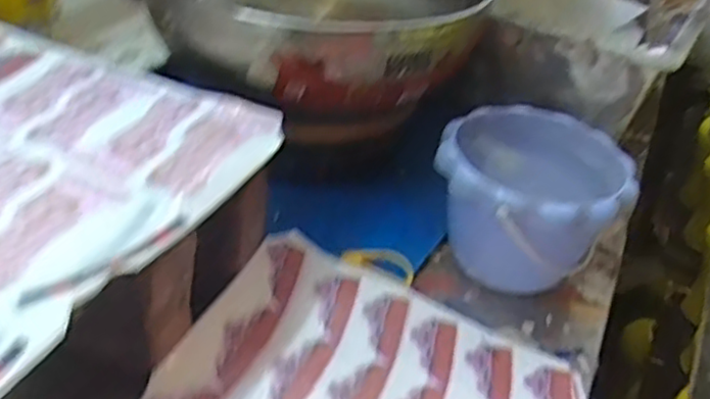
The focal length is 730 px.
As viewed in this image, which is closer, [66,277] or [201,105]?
[66,277]

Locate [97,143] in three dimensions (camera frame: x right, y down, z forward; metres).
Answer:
(-0.181, -0.039, 0.508)

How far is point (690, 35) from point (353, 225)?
41.4 cm

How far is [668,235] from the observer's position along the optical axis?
1.285 meters

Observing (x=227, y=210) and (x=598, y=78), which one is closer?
(x=227, y=210)

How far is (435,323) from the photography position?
0.591m

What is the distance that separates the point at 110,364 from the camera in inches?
20.51

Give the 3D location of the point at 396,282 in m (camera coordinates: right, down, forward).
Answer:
(0.035, 0.069, 0.614)

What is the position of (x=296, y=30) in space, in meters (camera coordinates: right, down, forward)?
(-0.044, -0.129, 0.551)

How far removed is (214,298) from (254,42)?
20.1 cm

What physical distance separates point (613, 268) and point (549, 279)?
12.3 cm

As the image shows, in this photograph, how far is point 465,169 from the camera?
1.913ft

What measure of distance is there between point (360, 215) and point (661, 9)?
621 millimetres

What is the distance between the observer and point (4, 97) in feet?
1.781

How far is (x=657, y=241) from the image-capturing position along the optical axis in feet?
4.181

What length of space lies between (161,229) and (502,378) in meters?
0.286

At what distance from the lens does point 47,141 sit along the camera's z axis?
504mm

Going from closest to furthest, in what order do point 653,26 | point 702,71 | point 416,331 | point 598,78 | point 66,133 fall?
point 66,133
point 416,331
point 598,78
point 653,26
point 702,71

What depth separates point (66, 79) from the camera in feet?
1.894

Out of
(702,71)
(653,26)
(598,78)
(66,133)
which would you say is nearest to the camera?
(66,133)

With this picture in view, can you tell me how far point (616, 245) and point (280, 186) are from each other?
330 millimetres

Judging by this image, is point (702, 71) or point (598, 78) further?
point (702, 71)

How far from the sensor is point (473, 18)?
618 mm
